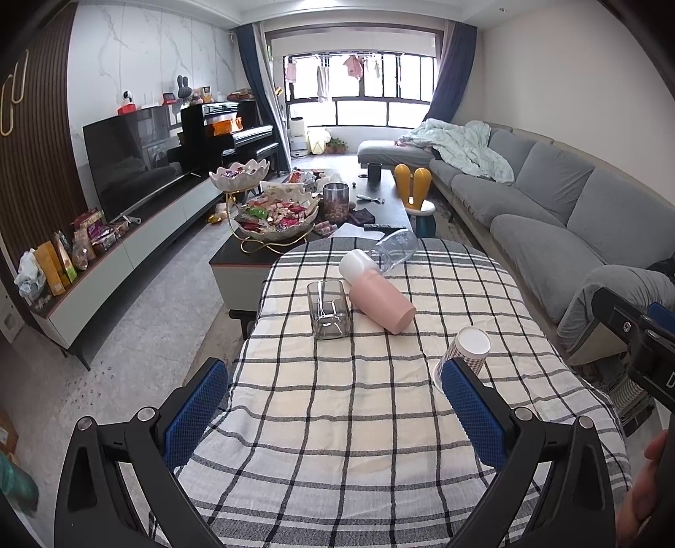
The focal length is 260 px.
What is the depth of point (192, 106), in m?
1.68
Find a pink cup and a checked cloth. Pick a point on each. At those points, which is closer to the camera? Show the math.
Pink cup: pixel (373, 295), depth ≈ 42.9 cm
Checked cloth: pixel (333, 442), depth ≈ 29.1 cm
Comparison: 29.1 < 42.9
Closer: checked cloth
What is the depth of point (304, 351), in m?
0.41
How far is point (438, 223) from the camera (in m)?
1.88
